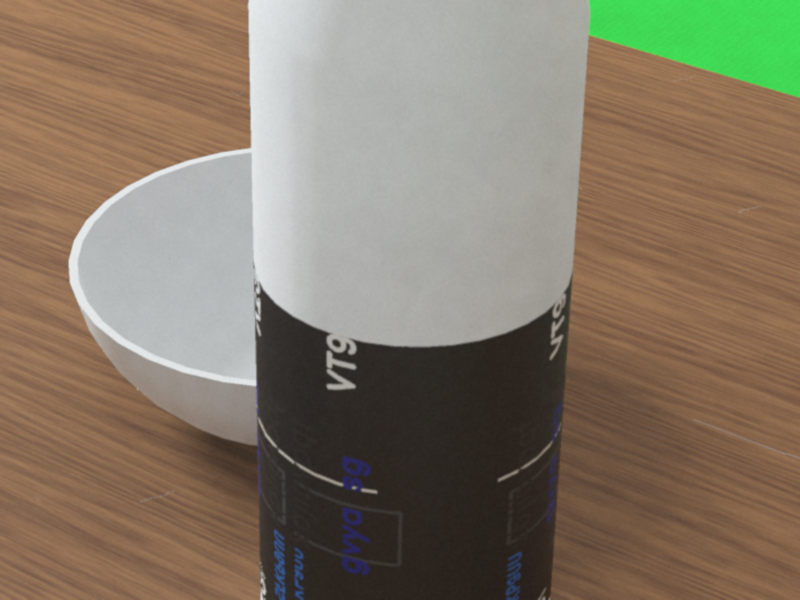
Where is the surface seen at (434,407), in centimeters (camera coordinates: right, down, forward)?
(0.9, 2.8, 60.1)

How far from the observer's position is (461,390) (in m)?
0.60

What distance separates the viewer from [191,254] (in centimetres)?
87.3

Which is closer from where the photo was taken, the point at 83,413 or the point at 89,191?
the point at 83,413

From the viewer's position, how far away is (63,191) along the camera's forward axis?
3.165ft

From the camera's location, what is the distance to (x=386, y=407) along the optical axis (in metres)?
0.60

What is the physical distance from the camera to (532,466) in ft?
2.07

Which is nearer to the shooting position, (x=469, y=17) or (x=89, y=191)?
(x=469, y=17)

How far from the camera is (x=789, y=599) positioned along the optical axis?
747 millimetres

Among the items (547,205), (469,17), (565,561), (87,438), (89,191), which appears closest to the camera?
(469,17)

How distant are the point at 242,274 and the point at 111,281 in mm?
62

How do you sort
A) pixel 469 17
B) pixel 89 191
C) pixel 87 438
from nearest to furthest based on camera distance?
pixel 469 17 → pixel 87 438 → pixel 89 191

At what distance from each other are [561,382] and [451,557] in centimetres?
5.8

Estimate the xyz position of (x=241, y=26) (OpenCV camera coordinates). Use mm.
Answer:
(-77, -133, 1102)

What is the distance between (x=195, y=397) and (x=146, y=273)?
110 millimetres

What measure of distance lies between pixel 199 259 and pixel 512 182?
1.052 ft

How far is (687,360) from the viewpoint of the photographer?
0.86 meters

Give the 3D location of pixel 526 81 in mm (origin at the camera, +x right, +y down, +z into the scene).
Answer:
(31, -54, 559)

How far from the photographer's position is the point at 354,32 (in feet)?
1.81

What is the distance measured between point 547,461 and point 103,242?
25.9cm

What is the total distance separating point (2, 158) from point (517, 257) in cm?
45.3

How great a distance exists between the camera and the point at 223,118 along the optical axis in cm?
102.2
